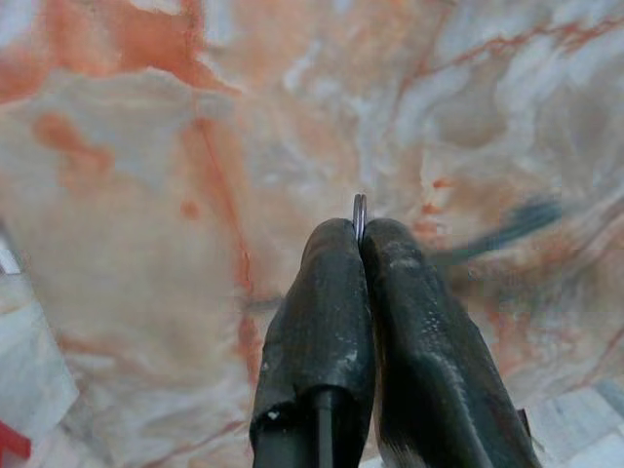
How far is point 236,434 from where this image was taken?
38.9 centimetres

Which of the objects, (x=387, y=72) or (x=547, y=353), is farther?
(x=547, y=353)

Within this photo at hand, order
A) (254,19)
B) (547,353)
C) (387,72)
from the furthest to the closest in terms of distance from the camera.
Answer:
1. (547,353)
2. (387,72)
3. (254,19)

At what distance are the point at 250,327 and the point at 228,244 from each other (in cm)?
8.4

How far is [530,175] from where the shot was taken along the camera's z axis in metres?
0.331

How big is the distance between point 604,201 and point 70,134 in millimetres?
464

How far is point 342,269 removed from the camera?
0.067 meters

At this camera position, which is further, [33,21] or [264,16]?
[264,16]

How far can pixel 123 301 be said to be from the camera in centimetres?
25.2

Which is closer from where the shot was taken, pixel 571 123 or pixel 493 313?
pixel 571 123

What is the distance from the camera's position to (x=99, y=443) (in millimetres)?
322

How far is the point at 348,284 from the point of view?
64 millimetres

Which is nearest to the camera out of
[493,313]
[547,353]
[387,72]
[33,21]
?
[33,21]

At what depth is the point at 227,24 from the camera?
0.185m

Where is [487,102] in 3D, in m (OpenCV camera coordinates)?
(0.122, -0.088, 0.269)

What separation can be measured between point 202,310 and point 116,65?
0.549 feet

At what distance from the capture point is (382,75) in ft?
0.754

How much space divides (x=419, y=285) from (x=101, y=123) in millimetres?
183

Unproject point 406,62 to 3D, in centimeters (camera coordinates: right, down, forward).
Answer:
(5.6, -9.9, 23.0)

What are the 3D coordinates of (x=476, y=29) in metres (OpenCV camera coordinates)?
(0.100, -0.121, 0.235)

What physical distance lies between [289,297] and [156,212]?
0.600ft

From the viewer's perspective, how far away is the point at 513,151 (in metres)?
0.306

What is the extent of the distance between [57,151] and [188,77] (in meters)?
0.073
